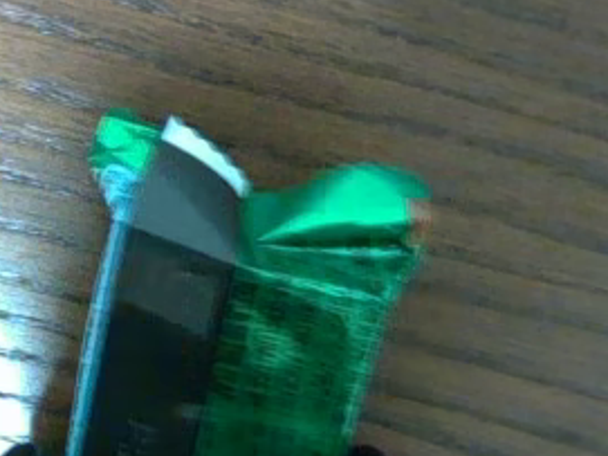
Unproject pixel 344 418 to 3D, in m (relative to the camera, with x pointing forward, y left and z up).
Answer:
(0.077, -0.004, -0.020)

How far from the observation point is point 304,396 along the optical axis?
0.074 metres

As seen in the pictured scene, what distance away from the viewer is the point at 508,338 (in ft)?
0.333

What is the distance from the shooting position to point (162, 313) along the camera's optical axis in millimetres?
71

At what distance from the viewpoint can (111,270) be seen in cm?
7.1

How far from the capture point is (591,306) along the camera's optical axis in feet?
0.336

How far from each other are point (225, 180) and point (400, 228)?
18 millimetres

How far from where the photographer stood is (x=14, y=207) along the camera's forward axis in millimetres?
90

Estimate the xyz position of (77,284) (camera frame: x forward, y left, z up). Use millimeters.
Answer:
(93, 30, -7)

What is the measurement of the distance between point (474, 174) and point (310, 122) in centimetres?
2.2

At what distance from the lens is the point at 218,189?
0.236 ft

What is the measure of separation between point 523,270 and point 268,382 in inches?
1.70

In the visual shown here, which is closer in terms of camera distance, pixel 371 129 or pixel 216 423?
pixel 216 423

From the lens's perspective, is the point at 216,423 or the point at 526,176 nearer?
the point at 216,423

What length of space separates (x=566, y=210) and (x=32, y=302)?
2.77 inches

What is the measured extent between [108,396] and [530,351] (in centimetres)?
5.8

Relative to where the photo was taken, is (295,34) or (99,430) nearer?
(99,430)

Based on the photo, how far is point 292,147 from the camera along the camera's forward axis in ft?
0.308

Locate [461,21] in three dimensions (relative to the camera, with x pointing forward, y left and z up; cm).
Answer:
(9.5, -1.9, 2.6)

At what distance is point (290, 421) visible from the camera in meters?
0.074

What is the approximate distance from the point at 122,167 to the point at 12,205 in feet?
0.085
